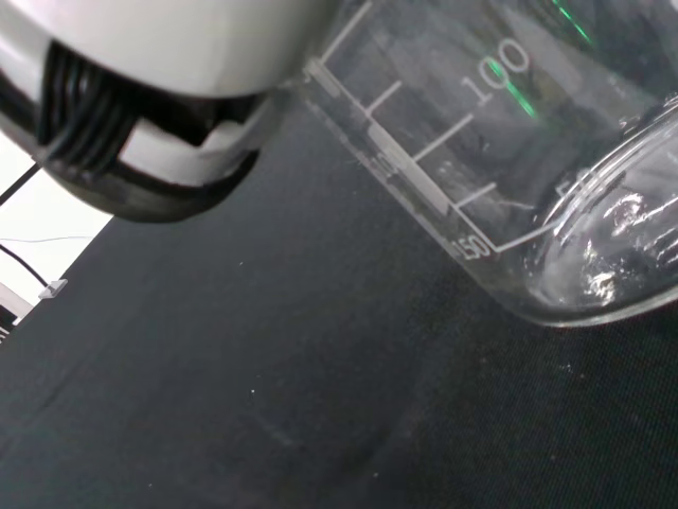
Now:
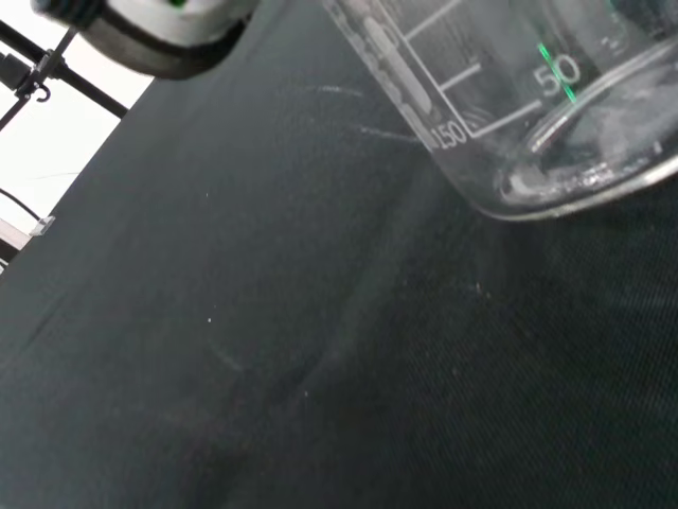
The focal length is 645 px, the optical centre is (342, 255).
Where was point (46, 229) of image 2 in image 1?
[56, 293]
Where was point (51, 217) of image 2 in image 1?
[63, 281]
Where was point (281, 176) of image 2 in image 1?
[324, 248]
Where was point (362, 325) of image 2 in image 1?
[435, 402]
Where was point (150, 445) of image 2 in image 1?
out of view
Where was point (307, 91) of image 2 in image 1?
[347, 167]
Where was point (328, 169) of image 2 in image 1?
[379, 242]
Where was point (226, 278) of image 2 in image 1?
[268, 348]
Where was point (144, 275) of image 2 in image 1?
[173, 342]
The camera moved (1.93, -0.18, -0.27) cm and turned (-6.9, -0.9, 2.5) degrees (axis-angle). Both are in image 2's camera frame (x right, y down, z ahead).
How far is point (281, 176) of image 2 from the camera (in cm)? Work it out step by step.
Match in image 1: (324, 248)
Lens distortion: small
Corrected for the turn = (324, 248) rotated by (6.9, 0.9, -2.5) degrees = (332, 170)
Shift in x = 332 - 281 = 51 px
Pixels from centre = 332 - 342 = -10 px
Depth = (focal length · move right - pixels from centre · move ahead) / shift = (645 · 1.93 - (-10) · (-0.27)) / 51 = (1244.85 - 2.7) / 51 = 1242.15 / 51 = 24.4 cm
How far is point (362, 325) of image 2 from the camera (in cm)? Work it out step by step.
Match in image 1: (435, 402)
Lens distortion: small
Corrected for the turn = (435, 402) rotated by (6.9, 0.9, -2.5) degrees = (448, 318)
Shift in x = 448 - 362 = 86 px
Pixels from centre = 448 - 342 = 106 px
Depth = (focal length · move right - pixels from centre · move ahead) / shift = (645 · 1.93 - 106 · (-0.27)) / 86 = (1244.85 - (-28.62)) / 86 = 1273.47 / 86 = 14.8 cm
